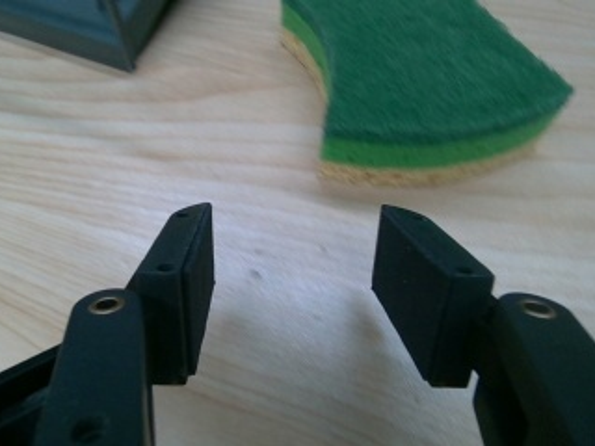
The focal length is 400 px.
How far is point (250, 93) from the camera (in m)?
0.17
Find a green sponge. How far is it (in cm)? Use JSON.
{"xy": [441, 93], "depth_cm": 12.1}
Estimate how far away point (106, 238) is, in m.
0.13
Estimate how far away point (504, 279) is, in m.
0.12
